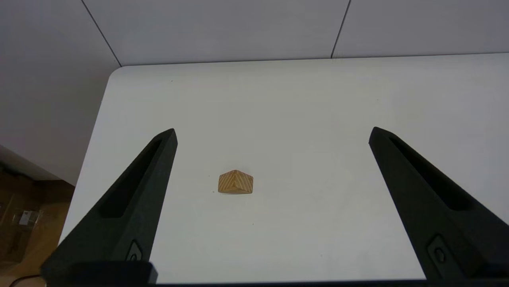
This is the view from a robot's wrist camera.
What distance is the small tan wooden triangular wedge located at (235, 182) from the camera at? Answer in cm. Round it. 34 cm, roughly.
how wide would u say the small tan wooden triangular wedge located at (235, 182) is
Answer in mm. Roughly 33 mm.
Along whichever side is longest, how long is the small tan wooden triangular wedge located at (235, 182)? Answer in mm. It's 49 mm long.
